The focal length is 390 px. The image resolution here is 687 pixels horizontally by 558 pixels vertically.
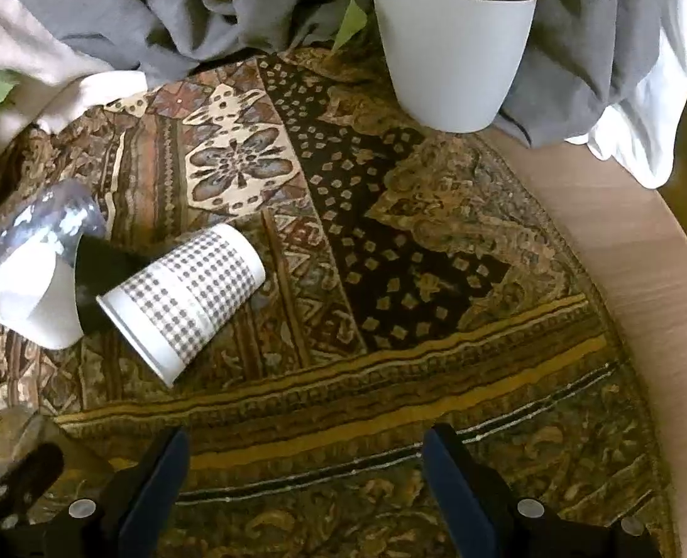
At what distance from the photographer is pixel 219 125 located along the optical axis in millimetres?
388

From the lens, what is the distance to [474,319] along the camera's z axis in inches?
9.84

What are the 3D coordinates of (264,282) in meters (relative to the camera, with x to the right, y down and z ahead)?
(-0.056, 0.002, 0.274)

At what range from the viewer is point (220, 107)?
0.406 metres

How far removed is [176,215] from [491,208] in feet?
0.876

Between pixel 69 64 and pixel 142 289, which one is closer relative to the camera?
pixel 142 289

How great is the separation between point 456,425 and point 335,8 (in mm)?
426

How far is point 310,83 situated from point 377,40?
0.095m

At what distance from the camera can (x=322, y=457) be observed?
0.208m

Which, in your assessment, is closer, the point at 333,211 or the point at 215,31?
the point at 333,211

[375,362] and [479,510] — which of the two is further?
[375,362]

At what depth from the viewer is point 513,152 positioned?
34.0cm

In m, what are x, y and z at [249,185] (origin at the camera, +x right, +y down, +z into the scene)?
(-0.081, -0.084, 0.329)

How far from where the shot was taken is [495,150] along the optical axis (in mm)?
341

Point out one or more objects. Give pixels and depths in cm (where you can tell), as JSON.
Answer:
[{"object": "table", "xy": [677, 336]}, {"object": "white plant pot", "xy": [454, 50], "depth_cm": 26.5}, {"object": "cloth", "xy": [362, 373], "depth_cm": 23.4}]

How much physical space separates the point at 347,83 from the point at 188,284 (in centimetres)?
30.8

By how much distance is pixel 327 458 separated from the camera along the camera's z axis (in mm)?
207

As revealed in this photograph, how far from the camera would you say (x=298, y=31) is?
1.240 feet
